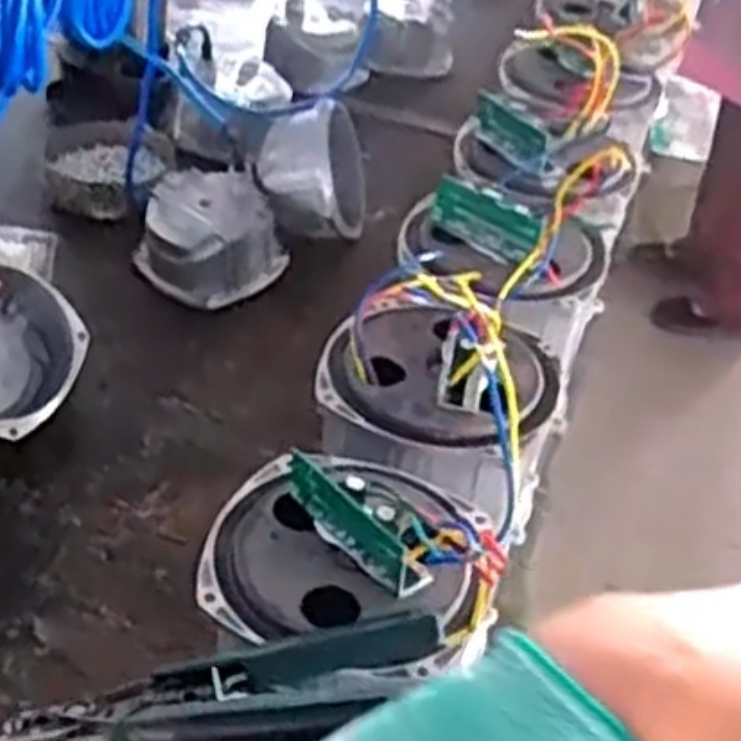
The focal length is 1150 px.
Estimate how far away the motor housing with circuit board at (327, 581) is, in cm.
53.9
